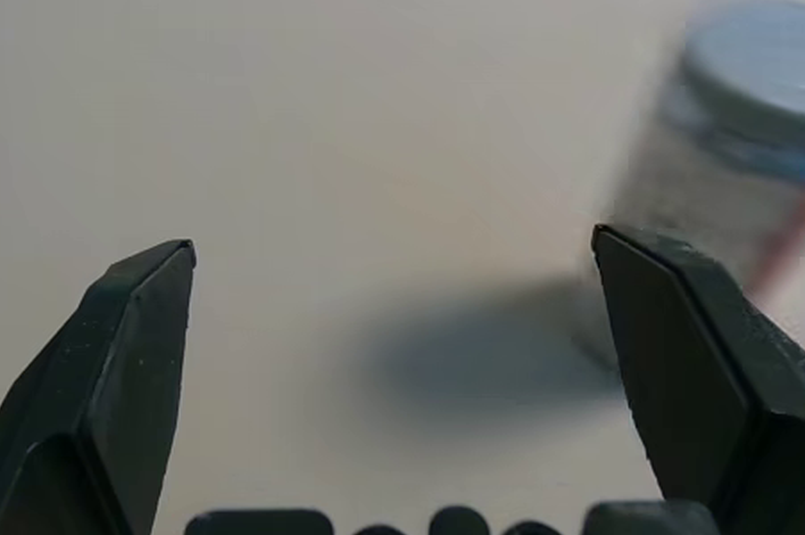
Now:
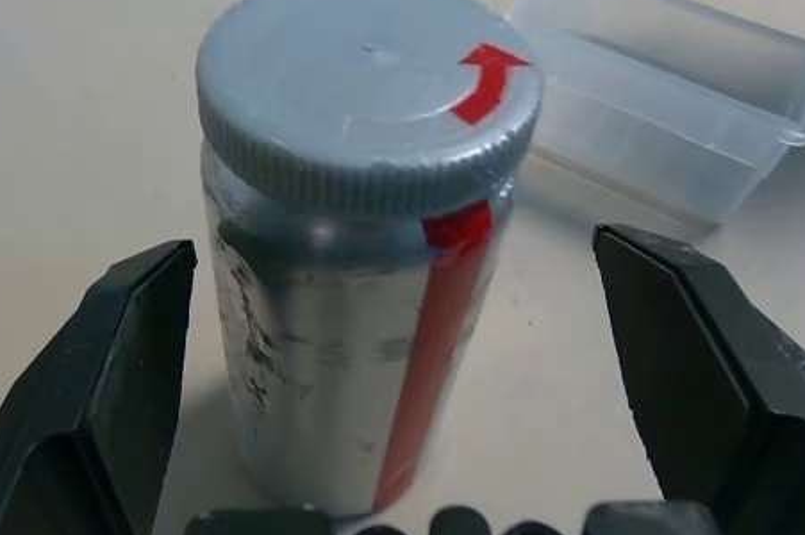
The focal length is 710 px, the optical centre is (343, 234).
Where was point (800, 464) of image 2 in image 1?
on the gripper
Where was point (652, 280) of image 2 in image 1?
on the gripper
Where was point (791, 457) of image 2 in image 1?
on the gripper
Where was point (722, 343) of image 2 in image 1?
on the gripper
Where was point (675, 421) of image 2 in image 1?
on the gripper
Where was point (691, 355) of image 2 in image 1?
on the gripper
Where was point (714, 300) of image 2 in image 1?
on the gripper
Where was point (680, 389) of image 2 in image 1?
on the gripper
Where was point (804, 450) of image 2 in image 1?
on the gripper
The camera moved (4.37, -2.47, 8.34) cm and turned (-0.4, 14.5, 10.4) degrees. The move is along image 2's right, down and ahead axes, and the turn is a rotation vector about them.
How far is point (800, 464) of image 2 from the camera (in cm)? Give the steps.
In image 1: it moves with the camera, so can't triangulate
Depth by eye ≈ 7.3 cm
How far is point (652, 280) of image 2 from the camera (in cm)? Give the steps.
In image 1: it moves with the camera, so can't triangulate
Depth by eye ≈ 10.0 cm
